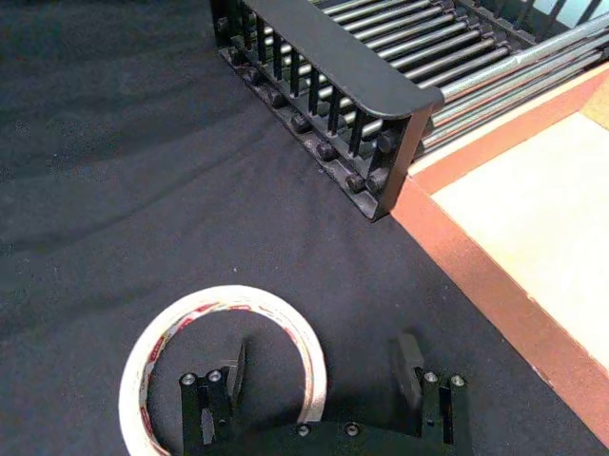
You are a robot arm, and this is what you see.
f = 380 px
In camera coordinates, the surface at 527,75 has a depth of 221 mm.
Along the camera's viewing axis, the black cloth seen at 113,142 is 262 mm out.
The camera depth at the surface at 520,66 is 203 mm.
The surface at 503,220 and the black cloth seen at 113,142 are 266 mm apart.
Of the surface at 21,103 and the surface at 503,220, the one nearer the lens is the surface at 503,220.
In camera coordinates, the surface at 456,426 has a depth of 139 mm.
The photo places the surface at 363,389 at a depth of 177 mm.
